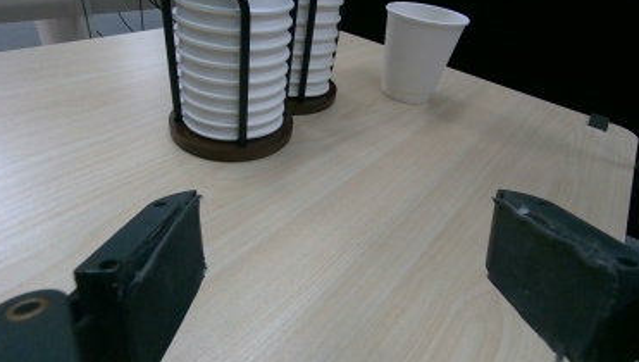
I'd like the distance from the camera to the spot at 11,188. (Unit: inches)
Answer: About 9.5 in.
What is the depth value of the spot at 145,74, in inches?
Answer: Roughly 16.0 in.
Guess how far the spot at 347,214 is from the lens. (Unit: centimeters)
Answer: Close to 26.4 cm.
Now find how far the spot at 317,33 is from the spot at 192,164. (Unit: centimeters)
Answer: They're about 16.5 cm apart.
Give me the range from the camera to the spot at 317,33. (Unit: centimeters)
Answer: Approximately 34.3 cm.
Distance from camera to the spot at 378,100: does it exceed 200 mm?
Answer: Yes.
